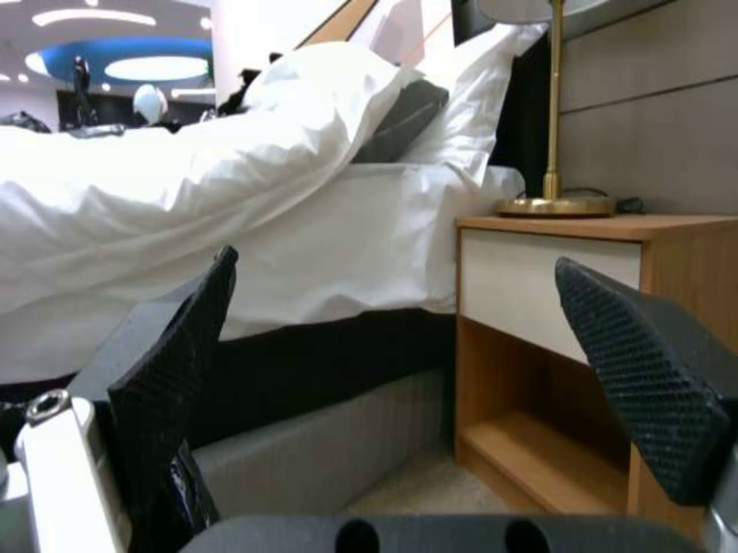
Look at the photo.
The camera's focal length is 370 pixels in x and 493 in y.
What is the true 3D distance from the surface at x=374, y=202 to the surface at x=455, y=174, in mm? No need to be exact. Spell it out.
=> One hundred ninety-four millimetres
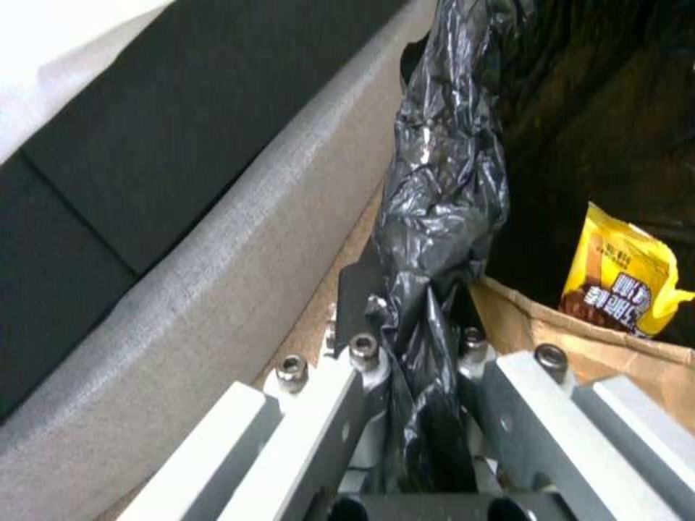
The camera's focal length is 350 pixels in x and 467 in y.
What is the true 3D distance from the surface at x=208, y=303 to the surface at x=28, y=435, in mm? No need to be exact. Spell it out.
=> One hundred fifty-three millimetres
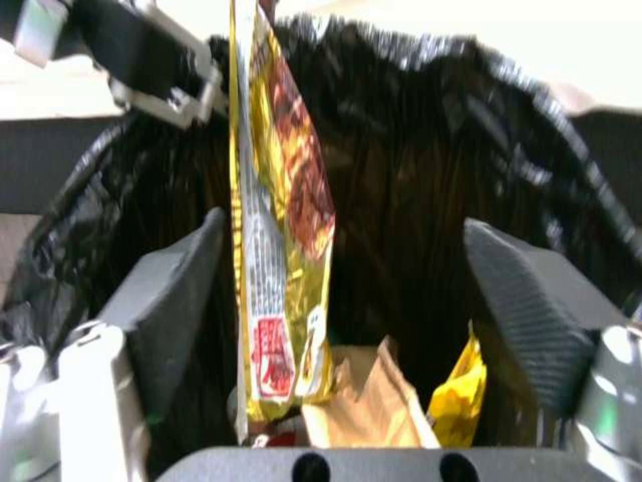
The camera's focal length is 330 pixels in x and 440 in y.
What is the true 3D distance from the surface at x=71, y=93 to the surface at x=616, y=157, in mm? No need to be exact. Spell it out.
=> Seven hundred forty millimetres
